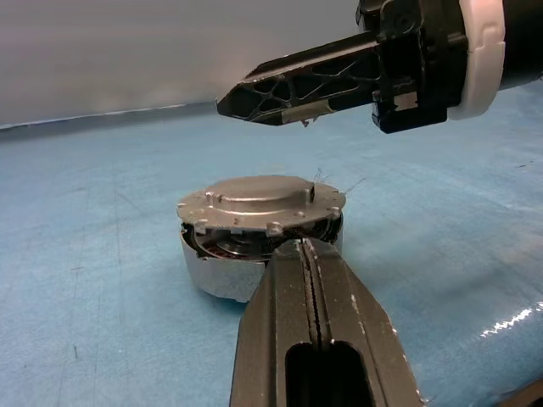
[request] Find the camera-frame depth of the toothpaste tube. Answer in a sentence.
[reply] There isn't a toothpaste tube in this view.
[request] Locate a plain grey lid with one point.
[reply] (259, 196)
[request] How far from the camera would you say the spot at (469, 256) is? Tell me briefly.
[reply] Looks like 249 mm.
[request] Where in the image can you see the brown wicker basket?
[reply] I can't tell, because I don't see any brown wicker basket.
